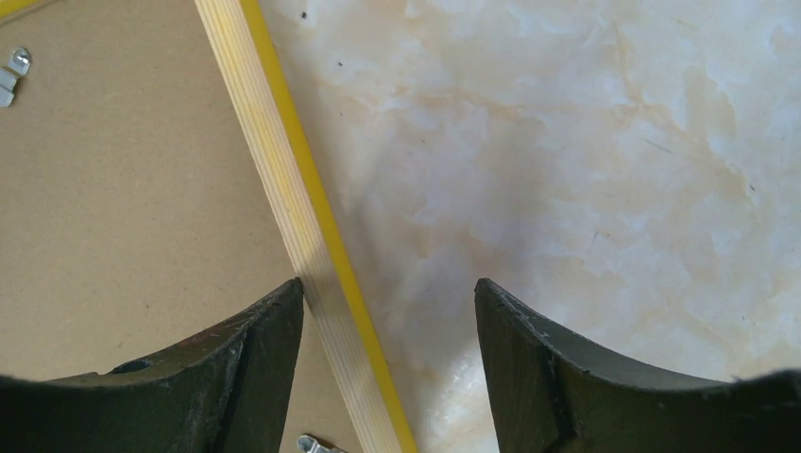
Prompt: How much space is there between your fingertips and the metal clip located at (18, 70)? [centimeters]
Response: Looks like 16.4 cm.

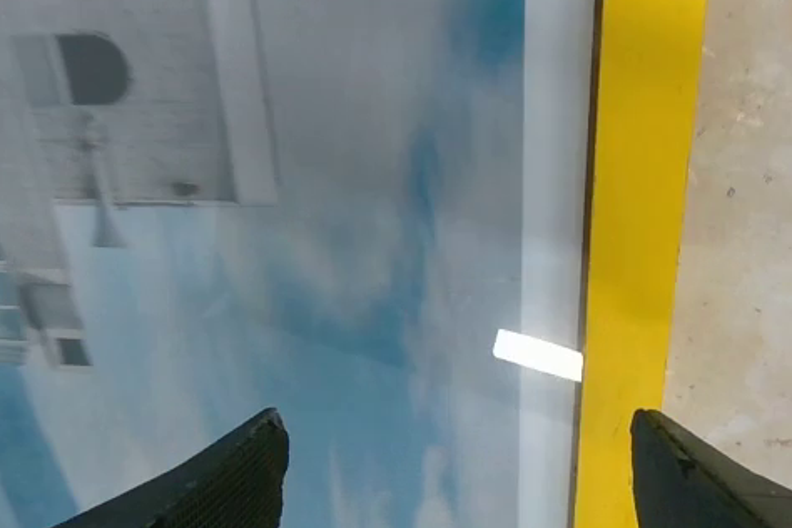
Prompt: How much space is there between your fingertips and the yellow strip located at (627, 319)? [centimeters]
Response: Looks like 5.8 cm.

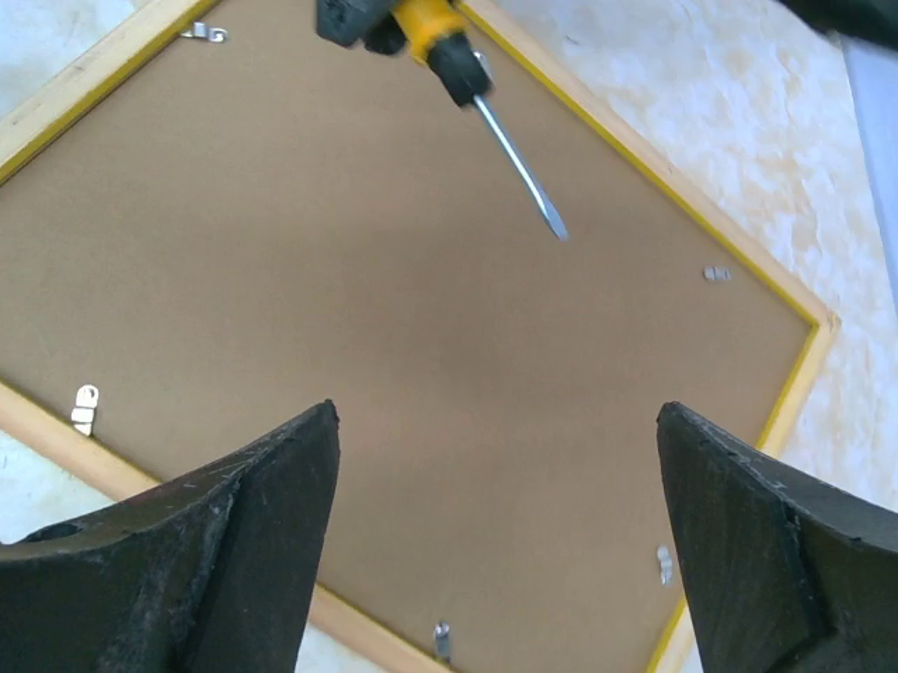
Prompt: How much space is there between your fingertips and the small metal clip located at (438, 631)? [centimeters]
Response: Looks like 21.3 cm.

